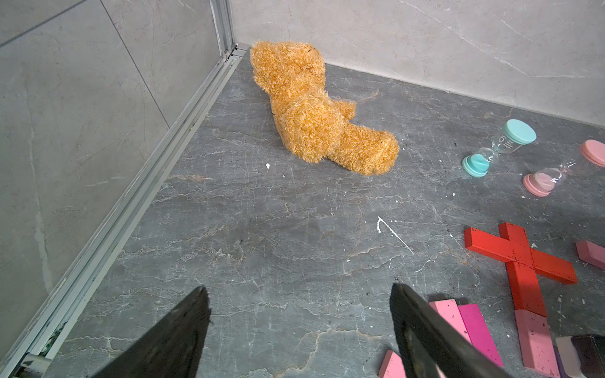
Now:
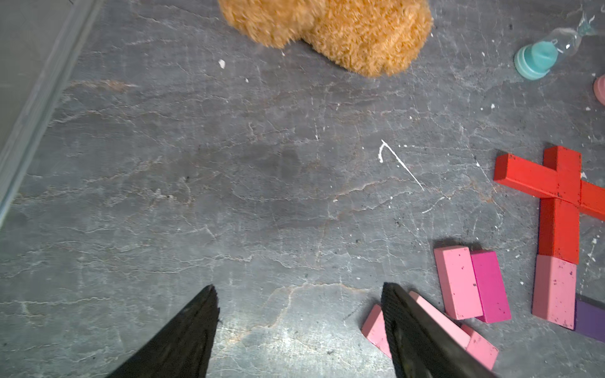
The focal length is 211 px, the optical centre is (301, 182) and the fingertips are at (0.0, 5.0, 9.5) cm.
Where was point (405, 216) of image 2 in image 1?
[402, 274]
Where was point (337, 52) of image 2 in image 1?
[344, 161]
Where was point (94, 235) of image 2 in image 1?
[170, 283]
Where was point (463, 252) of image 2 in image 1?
[451, 303]
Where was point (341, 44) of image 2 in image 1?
[346, 157]
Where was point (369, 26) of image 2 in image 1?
[363, 149]
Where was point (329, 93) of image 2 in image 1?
[338, 184]
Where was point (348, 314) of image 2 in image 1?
[366, 359]
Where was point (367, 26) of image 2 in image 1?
[361, 149]
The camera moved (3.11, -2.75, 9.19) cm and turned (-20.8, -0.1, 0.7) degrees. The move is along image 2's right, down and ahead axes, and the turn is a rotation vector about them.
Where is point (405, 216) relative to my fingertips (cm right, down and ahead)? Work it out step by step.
Match in image 1: (402, 274)
Lens distortion: small, but non-square pixels can throw off triangulation
Depth ≈ 22.5 cm
Right of the camera = (x - centre x) * depth / focal length = (405 - 301) * 22.5 / 211 = 11.1 cm
Down from the camera = (y - centre y) * depth / focal length = (216 - 182) * 22.5 / 211 = 3.6 cm
From the fingertips = (right, down, depth) - fingertips = (11.1, 3.6, 22.5) - (0.0, 5.0, 9.5) = (11.1, -1.4, 13.0) cm
If I closed now, would that point be between the fingertips? no
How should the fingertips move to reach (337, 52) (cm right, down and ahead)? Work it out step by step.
Match in image 1: (344, 161)
Lens distortion: small, but non-square pixels can throw off triangulation
Depth ≈ 20.5 cm
Right of the camera ≈ 3.5 cm
Down from the camera ≈ -11.8 cm
From the fingertips = (right, down, depth) - fingertips = (3.5, -11.8, 20.5) - (0.0, 5.0, 9.5) = (3.5, -16.8, 11.0) cm
If I closed now, would that point be between the fingertips? no
